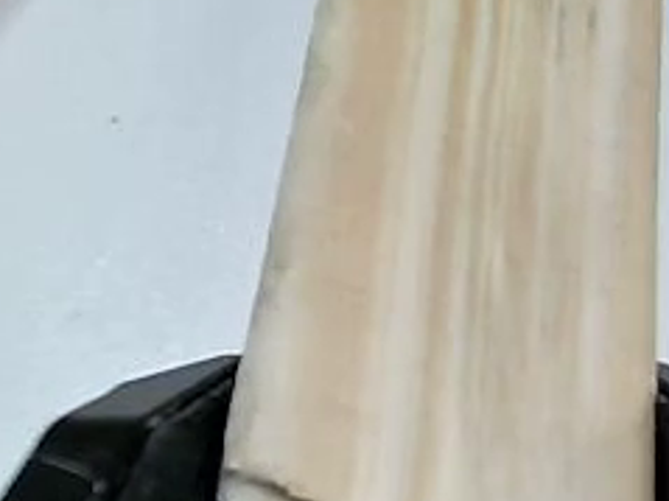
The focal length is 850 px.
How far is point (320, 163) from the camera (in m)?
0.090
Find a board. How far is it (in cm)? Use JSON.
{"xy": [443, 382], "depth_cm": 8.1}
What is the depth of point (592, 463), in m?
0.080
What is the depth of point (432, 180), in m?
0.090
